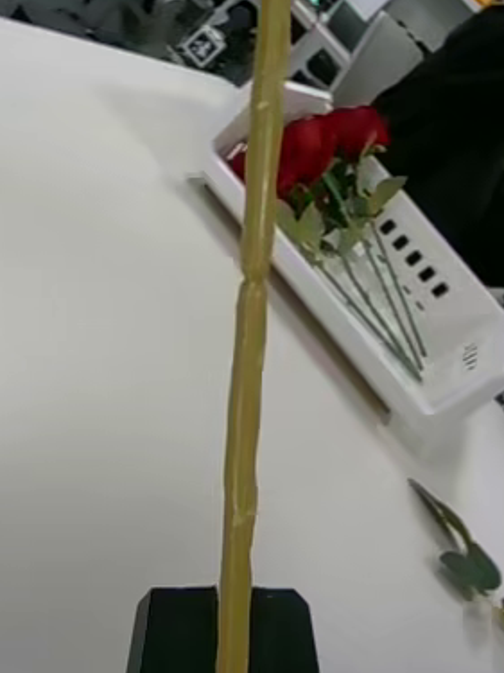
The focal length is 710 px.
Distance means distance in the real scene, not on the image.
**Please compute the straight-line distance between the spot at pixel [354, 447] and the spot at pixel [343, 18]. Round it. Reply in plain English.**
About 298 cm.

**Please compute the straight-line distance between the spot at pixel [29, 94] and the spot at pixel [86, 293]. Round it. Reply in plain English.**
About 21 cm.

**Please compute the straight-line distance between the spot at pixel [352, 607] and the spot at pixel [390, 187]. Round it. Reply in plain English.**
About 52 cm.

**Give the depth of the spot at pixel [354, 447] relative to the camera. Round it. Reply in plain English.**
The camera is 60 cm from the spot at pixel [354, 447].

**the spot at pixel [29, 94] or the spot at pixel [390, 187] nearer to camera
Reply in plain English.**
The spot at pixel [29, 94] is nearer.

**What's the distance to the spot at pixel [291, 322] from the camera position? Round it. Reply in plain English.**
Estimated at 66 cm.

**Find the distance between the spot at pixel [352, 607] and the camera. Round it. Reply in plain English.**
46 cm or so.

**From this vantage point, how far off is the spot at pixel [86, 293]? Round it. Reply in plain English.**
44 cm or so.

